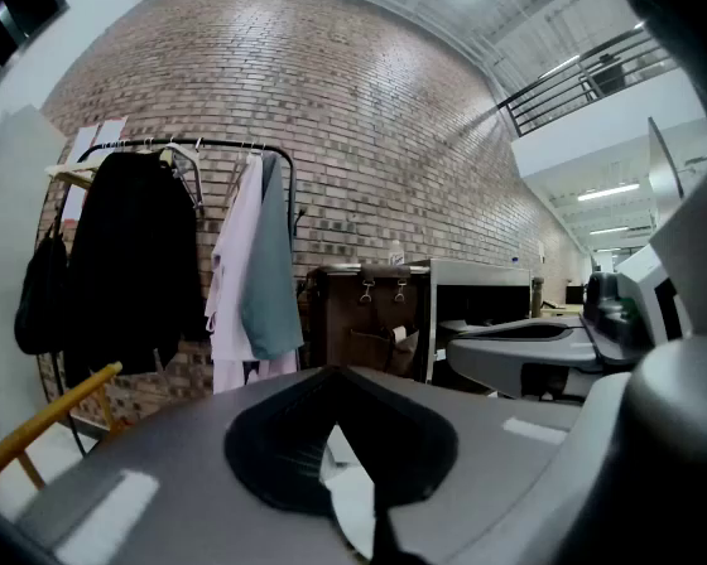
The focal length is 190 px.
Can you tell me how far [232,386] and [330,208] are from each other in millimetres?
854

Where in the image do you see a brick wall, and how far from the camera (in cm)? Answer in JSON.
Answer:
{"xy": [350, 119], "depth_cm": 96.8}

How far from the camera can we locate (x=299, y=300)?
0.811m

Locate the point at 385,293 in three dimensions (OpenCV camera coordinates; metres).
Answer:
(0.091, 0.030, 0.535)

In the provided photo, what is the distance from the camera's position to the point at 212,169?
676mm

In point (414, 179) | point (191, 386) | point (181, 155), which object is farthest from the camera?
point (414, 179)

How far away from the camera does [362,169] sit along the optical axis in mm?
997

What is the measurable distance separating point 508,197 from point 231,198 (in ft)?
8.683

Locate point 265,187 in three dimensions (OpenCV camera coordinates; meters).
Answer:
(-0.208, -0.230, 0.399)

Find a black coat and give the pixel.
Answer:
(123, 270)

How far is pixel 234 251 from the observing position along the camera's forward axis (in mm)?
361

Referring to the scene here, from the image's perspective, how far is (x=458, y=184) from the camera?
4.467ft

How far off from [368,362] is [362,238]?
0.664 metres

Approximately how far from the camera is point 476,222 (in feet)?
4.719

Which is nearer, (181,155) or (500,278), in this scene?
(181,155)

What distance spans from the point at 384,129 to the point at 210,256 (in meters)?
1.305

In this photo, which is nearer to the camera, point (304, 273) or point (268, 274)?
point (268, 274)

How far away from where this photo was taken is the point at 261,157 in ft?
1.345

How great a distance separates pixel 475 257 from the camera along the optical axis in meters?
1.409
